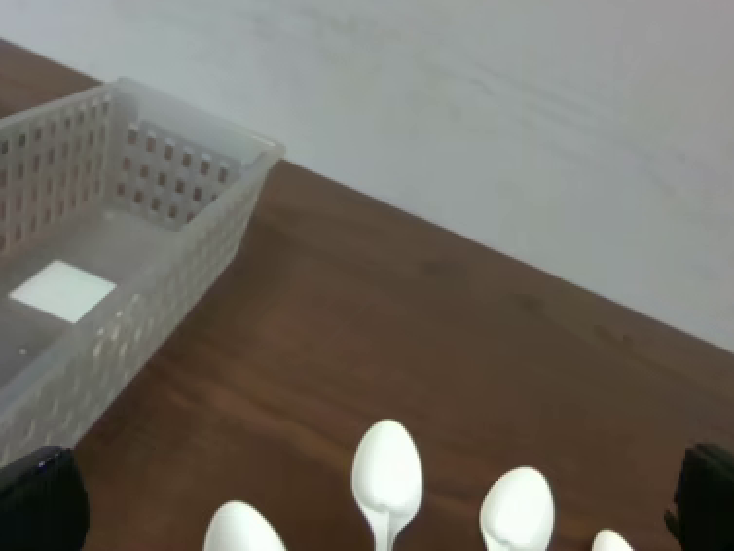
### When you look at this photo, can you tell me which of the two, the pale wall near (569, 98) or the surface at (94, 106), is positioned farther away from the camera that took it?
The pale wall near (569, 98).

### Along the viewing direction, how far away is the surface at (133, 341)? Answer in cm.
28.6 cm.

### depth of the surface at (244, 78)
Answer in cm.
60.6 cm.

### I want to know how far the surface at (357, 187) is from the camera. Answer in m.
0.632 m.

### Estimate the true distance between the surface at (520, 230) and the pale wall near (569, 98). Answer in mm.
133 mm.

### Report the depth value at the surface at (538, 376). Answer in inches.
18.3 in.

